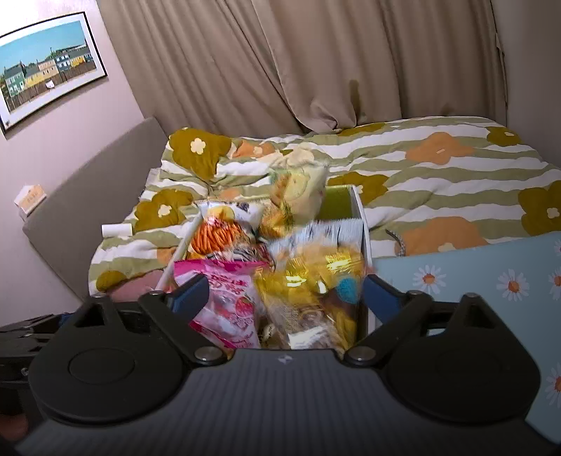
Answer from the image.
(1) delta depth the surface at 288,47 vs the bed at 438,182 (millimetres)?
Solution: Around 329 mm.
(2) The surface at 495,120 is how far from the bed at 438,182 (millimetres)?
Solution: Around 849 mm.
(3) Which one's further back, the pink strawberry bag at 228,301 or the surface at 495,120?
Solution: The surface at 495,120.
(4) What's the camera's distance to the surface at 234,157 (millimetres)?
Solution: Around 1202 mm.
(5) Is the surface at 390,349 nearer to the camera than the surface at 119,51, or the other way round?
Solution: The surface at 390,349.
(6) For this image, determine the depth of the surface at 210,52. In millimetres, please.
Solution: Around 1191 mm.
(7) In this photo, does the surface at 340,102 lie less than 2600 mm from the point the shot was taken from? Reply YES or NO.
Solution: YES.
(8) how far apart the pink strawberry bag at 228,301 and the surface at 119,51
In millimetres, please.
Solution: Around 1789 mm.
